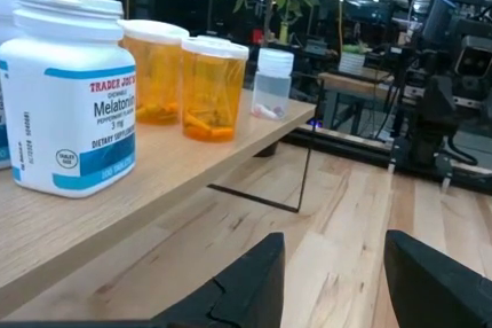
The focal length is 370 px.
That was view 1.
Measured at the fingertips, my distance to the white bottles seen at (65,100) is 12.0 centimetres.
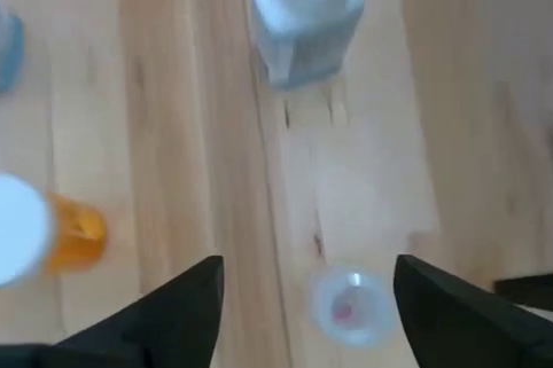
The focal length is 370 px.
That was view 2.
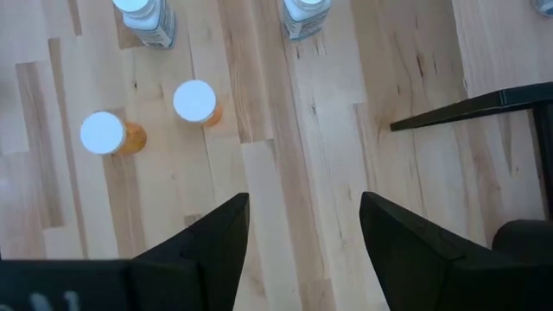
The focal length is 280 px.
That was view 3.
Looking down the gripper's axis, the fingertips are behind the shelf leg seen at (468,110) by 13.3 centimetres.
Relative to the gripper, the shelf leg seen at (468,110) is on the right.
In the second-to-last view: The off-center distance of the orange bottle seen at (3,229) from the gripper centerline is 11.6 centimetres to the left.
